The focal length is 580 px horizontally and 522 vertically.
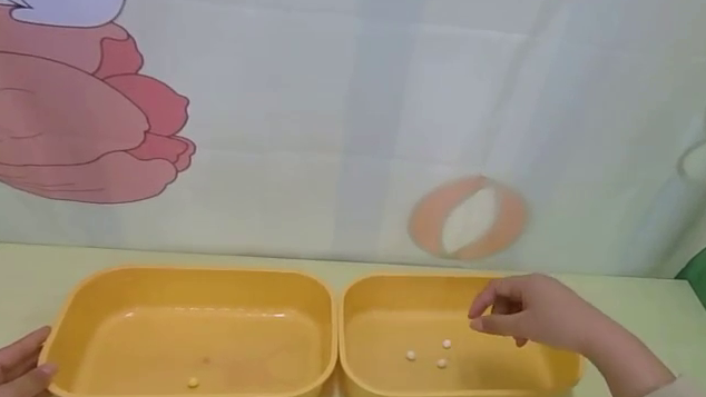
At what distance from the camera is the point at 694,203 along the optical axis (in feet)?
2.114

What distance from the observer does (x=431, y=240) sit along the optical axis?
701 millimetres

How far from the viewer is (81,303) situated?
1.924ft

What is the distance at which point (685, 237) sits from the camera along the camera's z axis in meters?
0.691

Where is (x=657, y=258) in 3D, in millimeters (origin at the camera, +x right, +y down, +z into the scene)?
(405, 88, 718)

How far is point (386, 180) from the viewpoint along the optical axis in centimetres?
64.3

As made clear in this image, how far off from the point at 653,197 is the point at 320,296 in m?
0.408

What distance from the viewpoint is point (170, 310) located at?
0.599 m

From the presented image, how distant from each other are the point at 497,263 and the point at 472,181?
150 millimetres

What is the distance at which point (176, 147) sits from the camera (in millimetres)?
600

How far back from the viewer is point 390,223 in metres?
0.681

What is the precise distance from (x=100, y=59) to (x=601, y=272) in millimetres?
631

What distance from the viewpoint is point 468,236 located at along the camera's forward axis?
0.696 meters

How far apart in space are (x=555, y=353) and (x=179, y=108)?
470 mm

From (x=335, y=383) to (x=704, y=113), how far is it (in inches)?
19.26

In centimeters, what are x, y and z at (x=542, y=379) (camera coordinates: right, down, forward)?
(19.7, 20.9, 56.9)

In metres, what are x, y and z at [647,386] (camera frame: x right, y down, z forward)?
(0.212, 0.151, 0.385)
